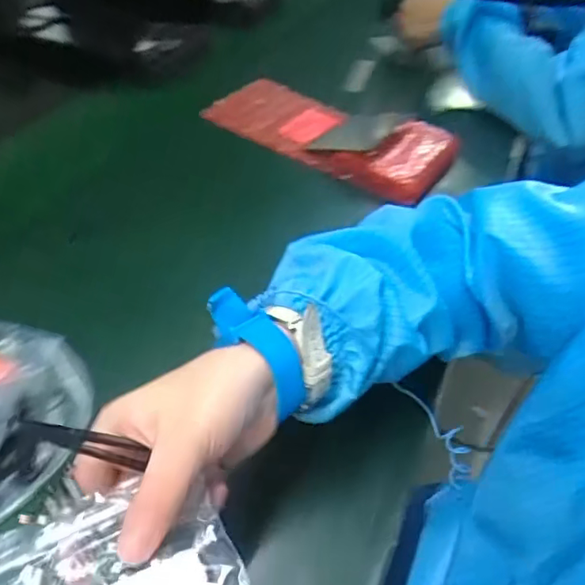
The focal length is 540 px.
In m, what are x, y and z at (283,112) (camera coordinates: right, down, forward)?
(-0.010, -0.220, 0.665)

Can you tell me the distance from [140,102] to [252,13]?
0.366 metres

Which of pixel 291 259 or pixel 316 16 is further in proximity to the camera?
pixel 316 16

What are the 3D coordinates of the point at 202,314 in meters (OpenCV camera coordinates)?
(-0.134, 0.033, 0.809)

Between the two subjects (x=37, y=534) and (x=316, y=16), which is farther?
(x=316, y=16)

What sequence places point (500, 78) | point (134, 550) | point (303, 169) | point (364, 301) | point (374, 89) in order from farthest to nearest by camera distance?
point (374, 89) → point (500, 78) → point (303, 169) → point (364, 301) → point (134, 550)

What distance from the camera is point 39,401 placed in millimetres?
344

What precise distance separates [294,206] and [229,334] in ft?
1.338

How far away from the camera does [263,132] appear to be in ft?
2.028

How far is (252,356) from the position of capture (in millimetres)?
257

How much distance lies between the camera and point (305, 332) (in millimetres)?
271

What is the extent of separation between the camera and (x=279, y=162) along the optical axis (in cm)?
60.7

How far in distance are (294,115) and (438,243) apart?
38.3cm

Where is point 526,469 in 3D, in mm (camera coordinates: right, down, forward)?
(137, 104, 313)

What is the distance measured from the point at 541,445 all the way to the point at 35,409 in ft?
1.005

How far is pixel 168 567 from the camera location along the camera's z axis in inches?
8.50

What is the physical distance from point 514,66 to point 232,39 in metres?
0.533

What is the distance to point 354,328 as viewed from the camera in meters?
0.288

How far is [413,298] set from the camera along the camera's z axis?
317 millimetres

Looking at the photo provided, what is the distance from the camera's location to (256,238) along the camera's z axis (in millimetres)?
727

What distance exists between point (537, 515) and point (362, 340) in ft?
0.482

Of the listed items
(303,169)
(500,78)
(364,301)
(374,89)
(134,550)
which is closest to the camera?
(134,550)

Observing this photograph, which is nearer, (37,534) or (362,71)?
(37,534)
